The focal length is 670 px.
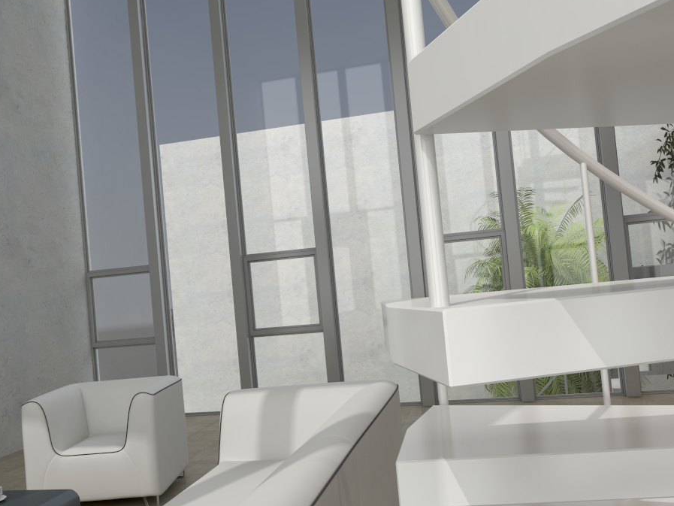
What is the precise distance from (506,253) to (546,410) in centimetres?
542

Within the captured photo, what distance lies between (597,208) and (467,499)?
587 centimetres

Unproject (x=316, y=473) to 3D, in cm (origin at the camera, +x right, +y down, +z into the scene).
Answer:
(-6, 62, 187)

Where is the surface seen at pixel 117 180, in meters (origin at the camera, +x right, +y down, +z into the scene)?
(-2.39, -0.78, 7.24)

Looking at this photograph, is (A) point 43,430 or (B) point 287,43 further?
(B) point 287,43

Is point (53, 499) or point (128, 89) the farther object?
point (128, 89)

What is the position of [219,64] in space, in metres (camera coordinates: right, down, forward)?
(-1.22, -1.95, 6.90)

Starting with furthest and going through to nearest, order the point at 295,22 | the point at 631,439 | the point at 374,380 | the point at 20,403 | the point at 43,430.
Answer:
1. the point at 295,22
2. the point at 20,403
3. the point at 43,430
4. the point at 374,380
5. the point at 631,439

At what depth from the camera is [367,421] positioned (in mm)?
2582

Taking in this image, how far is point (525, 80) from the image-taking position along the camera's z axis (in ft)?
1.36

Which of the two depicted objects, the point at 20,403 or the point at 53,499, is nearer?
the point at 53,499

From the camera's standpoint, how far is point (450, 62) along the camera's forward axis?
0.47m

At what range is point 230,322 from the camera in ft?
22.7

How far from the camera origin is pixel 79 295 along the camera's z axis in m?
7.09

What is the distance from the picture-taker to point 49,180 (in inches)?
268

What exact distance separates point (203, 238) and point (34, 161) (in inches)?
71.3

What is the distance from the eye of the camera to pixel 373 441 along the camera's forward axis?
259 centimetres

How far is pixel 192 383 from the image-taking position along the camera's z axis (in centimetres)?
699

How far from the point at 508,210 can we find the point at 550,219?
409mm

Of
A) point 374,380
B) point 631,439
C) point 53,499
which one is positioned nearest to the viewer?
point 631,439

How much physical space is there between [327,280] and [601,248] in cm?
258

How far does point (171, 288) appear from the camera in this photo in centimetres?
707

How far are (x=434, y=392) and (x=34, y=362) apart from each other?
151 inches
